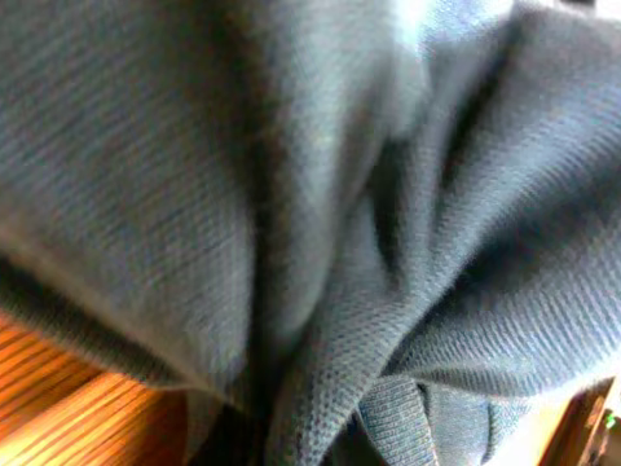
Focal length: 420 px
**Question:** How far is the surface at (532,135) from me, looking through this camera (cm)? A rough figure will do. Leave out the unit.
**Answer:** 7

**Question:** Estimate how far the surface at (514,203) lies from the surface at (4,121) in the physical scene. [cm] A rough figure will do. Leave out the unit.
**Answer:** 8

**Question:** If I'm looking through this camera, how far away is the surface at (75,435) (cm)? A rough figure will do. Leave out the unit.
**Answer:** 9

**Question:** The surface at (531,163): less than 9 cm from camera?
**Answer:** yes

